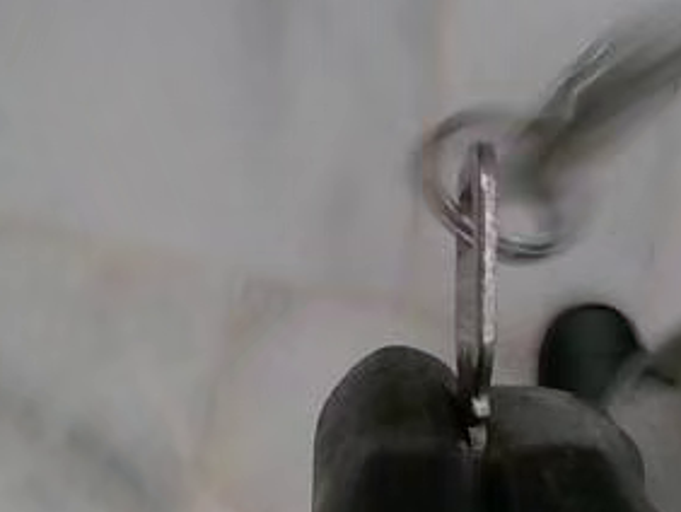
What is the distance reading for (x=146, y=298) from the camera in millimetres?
664

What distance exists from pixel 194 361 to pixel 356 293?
118 millimetres

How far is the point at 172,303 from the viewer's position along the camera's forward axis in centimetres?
66.1

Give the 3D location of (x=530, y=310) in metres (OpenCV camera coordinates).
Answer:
(0.121, 0.035, 0.625)

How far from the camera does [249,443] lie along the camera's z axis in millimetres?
655

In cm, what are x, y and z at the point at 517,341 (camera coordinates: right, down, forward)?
(11.4, 5.6, 62.7)

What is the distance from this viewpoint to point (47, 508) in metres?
0.678

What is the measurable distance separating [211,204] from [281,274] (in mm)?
65

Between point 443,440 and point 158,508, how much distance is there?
0.628 meters

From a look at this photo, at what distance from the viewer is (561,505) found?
0.065 m

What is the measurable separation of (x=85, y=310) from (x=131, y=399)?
0.221 ft

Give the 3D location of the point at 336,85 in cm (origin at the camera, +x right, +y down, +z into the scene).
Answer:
(-0.2, -10.7, 63.9)

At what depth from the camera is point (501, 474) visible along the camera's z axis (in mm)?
70

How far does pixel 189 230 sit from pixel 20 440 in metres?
0.189

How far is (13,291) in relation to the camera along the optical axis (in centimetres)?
67.6

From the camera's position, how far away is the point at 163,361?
663 mm

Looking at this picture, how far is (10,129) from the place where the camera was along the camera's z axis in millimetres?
670

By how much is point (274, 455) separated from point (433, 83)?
263 mm
